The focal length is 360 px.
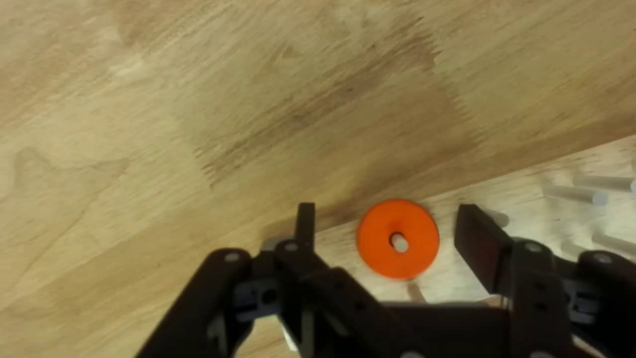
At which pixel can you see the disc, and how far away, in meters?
(420,238), 0.179 meters

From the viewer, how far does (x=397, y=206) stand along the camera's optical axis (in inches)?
7.13

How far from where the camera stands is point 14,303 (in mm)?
205

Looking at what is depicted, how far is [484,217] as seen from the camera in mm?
145

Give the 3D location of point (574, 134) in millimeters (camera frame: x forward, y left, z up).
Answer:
(179, -125, 23)

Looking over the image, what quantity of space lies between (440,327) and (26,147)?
0.746 feet

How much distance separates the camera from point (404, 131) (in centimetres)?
18.5

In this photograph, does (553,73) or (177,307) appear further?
(553,73)

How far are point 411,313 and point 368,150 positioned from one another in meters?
0.106

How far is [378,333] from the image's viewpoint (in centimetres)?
7.5

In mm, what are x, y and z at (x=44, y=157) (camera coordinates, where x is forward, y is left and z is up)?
(200, 150, 13)

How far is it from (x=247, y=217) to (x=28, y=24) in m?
0.158

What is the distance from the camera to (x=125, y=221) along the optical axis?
0.650ft

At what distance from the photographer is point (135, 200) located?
7.76 inches

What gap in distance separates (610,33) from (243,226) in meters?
0.204

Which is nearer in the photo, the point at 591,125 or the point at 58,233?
the point at 591,125

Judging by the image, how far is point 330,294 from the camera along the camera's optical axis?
9.1 centimetres
